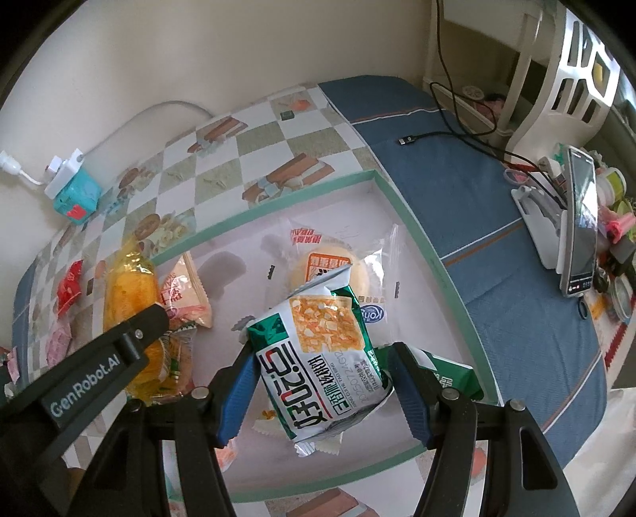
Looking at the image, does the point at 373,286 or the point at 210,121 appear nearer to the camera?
the point at 373,286

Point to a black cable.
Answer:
(437, 133)

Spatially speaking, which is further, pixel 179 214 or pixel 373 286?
pixel 179 214

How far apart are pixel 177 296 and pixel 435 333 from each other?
8.41 inches

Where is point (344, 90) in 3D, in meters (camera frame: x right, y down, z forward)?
(0.039, -0.329, 0.329)

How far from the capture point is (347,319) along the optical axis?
0.105 metres

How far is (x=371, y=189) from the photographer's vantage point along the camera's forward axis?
0.228 meters

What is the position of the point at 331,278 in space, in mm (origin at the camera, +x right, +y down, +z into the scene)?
(4, -1, 114)

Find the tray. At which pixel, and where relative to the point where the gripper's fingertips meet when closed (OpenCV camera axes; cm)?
(278,203), offset (-4.1, -10.6, 8.3)

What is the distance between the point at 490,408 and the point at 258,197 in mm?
262

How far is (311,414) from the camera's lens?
0.095m

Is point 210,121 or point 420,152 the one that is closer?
point 420,152

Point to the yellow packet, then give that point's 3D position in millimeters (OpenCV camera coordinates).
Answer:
(127,282), at (-121, 2, 117)

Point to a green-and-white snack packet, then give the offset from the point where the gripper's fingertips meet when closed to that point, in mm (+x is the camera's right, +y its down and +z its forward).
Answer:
[318,350], offset (-3, -7, -29)

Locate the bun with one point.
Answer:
(325, 264)

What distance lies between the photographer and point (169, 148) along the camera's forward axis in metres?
0.316

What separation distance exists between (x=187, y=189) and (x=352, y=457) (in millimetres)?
344

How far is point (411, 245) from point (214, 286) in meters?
0.182

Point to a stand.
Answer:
(538, 228)

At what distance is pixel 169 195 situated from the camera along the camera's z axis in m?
0.271

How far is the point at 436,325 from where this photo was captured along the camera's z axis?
0.596ft

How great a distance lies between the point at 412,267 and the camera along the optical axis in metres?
0.200

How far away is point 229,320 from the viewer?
0.654 ft
